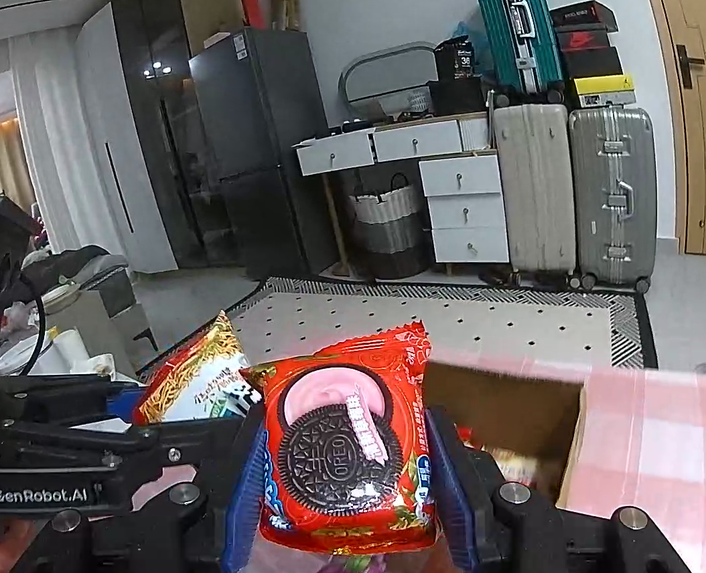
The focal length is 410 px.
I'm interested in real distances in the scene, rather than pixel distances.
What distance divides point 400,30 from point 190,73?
4.874 feet

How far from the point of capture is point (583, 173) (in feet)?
5.51

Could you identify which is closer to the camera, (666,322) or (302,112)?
(666,322)

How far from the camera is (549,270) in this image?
1.97 metres

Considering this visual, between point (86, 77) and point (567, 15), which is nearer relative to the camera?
point (567, 15)

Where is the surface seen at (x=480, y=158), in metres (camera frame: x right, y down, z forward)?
(0.637, -0.646, 1.927)

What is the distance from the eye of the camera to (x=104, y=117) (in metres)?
3.06

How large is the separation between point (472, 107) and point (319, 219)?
1264 millimetres

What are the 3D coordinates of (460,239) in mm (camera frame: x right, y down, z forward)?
(582, -256, 2172)

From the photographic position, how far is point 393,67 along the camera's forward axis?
235.3cm

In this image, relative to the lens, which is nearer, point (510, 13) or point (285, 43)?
point (510, 13)

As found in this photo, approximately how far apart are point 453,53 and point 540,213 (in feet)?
3.04

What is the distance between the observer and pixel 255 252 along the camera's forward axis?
2910 millimetres

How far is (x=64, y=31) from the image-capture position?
272.7cm

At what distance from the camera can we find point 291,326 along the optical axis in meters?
2.21

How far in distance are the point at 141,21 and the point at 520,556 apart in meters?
3.74

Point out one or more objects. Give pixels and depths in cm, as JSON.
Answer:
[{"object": "glossy red Oreo packet", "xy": [349, 448], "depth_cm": 9.8}]

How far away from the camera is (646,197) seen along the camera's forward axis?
1539 mm
